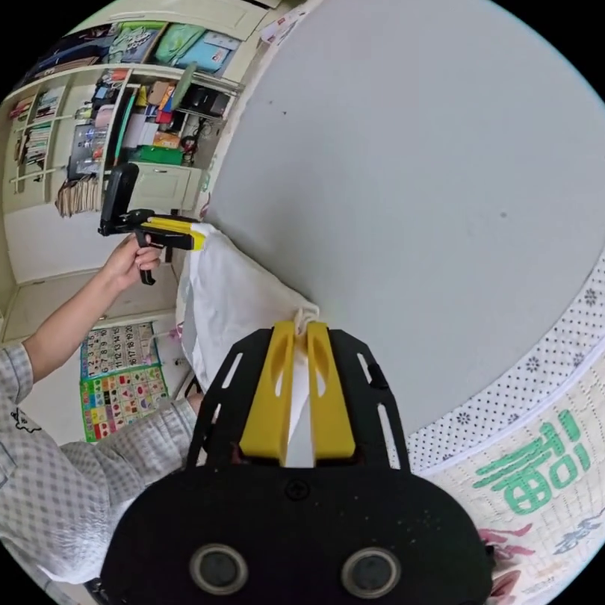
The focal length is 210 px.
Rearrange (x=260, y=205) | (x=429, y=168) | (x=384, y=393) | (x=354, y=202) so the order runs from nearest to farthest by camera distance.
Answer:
(x=384, y=393) → (x=429, y=168) → (x=354, y=202) → (x=260, y=205)

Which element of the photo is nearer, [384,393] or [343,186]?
[384,393]

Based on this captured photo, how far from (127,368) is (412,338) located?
1.926m

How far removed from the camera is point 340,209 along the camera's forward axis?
0.182 meters

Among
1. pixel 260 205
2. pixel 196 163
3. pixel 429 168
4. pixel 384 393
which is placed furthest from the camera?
pixel 196 163

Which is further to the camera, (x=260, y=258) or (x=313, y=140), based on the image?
(x=260, y=258)

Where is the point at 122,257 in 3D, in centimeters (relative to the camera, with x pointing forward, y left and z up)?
(27.5, 30.0, 8.5)

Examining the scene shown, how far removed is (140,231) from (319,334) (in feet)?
1.104

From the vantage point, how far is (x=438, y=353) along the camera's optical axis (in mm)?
133

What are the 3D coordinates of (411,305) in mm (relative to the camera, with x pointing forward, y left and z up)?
(147, -82, -1)

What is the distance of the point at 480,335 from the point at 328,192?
17.7 centimetres

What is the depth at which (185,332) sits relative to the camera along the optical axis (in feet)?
1.706

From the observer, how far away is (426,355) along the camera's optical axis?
14.0cm

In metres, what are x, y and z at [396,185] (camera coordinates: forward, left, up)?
(0.144, -0.073, 0.094)

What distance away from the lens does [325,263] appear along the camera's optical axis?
200 millimetres

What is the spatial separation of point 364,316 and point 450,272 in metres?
0.078

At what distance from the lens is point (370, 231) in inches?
6.52

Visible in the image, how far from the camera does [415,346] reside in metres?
0.146

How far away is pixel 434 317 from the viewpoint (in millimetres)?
135

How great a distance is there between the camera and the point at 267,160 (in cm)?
24.4

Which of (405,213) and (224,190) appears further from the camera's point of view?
(224,190)

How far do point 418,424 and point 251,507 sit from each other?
6.38 inches

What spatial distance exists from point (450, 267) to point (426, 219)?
0.039 meters
